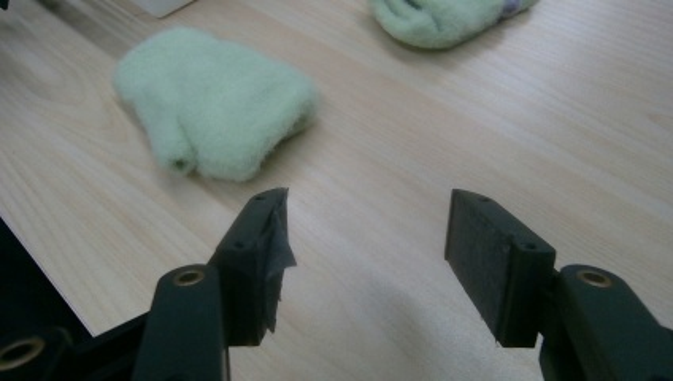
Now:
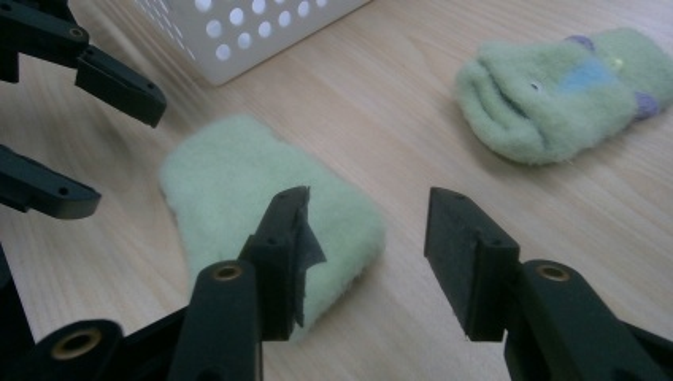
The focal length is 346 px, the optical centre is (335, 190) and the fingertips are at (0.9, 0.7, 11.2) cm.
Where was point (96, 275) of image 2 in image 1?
[54, 162]
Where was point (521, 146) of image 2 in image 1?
[420, 29]
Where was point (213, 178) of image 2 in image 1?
[166, 70]
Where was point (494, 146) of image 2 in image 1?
[400, 35]
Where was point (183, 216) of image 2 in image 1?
[140, 102]
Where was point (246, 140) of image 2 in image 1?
[192, 41]
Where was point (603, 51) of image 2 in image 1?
out of view
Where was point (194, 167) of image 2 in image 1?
[146, 66]
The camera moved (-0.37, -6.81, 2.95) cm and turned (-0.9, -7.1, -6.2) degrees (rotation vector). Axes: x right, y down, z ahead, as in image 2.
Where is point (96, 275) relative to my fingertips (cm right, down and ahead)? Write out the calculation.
In image 1: (54, 162)
Lens distortion: small
Without the rotation = (54, 162) rotated by (0.9, 7.1, 6.2) degrees = (123, 134)
Parallax in y = 134 − 275 = -141 px
Pixels from centre = 134 − 190 = -56 px
Depth = (focal length × move down − pixels from centre × move ahead) ÷ parallax = (346 × (-6.81) − (-56) × 2.95) ÷ (-141) = (-2356.26 − (-165.2)) ÷ (-141) = -2191.06 ÷ (-141) = 15.5 cm
Right of the camera = (x − centre x) × depth ÷ focal length = (96 − 335) × 15.5 ÷ 346 = -10.7 cm
Down from the camera = (y − centre y) × depth ÷ focal length = (275 − 190) × 15.5 ÷ 346 = 3.8 cm
From the fingertips = (right, down, depth) − fingertips = (-10.7, 3.8, 15.5) − (0.9, 0.7, 11.2) = (-11.6, 3.1, 4.3) cm
Is that point where the fingertips would close? no
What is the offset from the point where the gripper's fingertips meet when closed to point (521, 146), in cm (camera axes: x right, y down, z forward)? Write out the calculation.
In image 1: (420, 29)
Lens distortion: small
Without the rotation = (420, 29) rotated by (0.9, 7.1, 6.2) degrees = (486, 28)
Parallax in y = 28 − 146 = -118 px
Pixels from centre = 28 − 190 = -162 px
Depth = (focal length × move down − pixels from centre × move ahead) ÷ parallax = (346 × (-6.81) − (-162) × 2.95) ÷ (-118) = (-2356.26 − (-477.9)) ÷ (-118) = -1878.36 ÷ (-118) = 15.9 cm
Right of the camera = (x − centre x) × depth ÷ focal length = (521 − 335) × 15.9 ÷ 346 = 8.5 cm
Down from the camera = (y − centre y) × depth ÷ focal length = (146 − 190) × 15.9 ÷ 346 = -2.0 cm
From the fingertips = (right, down, depth) − fingertips = (8.5, -2.0, 15.9) − (0.9, 0.7, 11.2) = (7.6, -2.7, 4.7) cm
Is that point where the fingertips would close? no
